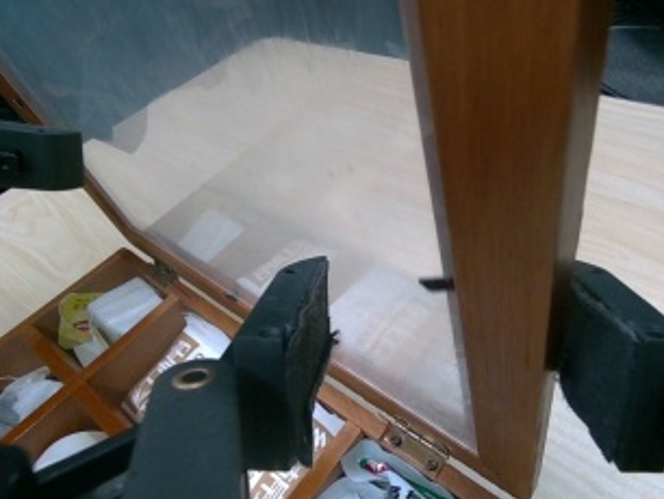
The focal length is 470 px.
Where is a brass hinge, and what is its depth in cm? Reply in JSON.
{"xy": [411, 443], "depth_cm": 17.4}
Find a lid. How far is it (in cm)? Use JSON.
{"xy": [356, 131], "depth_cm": 6.6}
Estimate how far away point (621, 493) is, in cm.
19.8
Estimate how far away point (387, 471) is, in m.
0.17
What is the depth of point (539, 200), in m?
0.05
